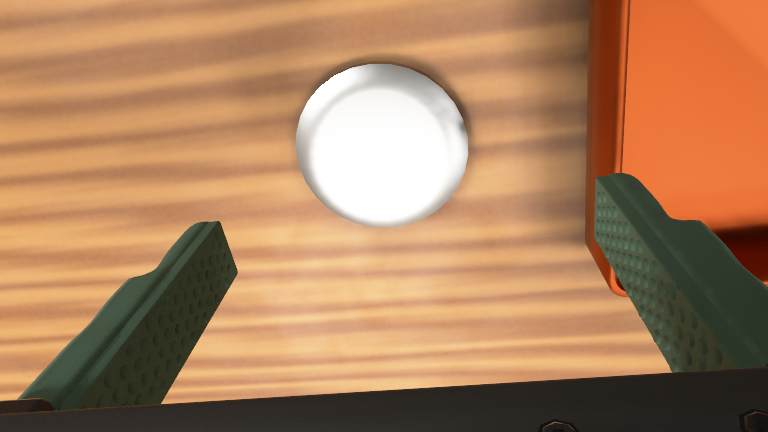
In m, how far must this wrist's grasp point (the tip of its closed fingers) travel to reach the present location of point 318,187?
0.058

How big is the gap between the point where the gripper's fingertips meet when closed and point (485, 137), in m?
0.061

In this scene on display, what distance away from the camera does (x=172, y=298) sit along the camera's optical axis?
0.414 feet

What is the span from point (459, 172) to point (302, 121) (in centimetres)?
6.2

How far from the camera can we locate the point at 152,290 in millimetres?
124

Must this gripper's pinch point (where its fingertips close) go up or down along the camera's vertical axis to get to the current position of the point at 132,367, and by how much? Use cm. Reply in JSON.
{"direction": "down", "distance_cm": 2.9}

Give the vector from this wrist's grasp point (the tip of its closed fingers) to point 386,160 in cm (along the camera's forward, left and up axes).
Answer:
(3.9, 0.5, 2.5)

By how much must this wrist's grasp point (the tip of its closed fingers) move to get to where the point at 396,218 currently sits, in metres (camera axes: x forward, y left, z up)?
(0.050, 0.001, 0.003)

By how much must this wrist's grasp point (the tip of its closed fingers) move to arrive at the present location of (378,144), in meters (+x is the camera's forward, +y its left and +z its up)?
(0.036, 0.008, 0.030)

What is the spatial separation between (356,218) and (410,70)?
0.206 feet

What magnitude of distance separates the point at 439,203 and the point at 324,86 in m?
0.063

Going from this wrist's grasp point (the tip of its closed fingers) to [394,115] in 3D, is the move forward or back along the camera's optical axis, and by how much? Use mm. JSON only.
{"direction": "forward", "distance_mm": 31}

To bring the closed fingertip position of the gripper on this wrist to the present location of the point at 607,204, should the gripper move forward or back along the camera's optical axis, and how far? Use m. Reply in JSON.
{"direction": "back", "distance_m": 0.021}

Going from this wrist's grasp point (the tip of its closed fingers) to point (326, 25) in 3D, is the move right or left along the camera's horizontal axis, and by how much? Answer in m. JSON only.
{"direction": "left", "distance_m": 0.026}

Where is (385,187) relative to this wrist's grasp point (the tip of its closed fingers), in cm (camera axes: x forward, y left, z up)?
(4.4, 0.5, 1.5)

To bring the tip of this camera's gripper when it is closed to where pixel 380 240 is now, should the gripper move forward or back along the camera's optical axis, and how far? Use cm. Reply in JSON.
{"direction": "forward", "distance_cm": 6.4}

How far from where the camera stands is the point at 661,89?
0.176 meters

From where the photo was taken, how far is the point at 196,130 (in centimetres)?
19.9

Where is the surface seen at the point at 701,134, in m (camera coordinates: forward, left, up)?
(0.182, -0.115, 0.029)

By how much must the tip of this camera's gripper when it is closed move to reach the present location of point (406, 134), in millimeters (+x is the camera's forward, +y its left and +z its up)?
(34, -3, 34)
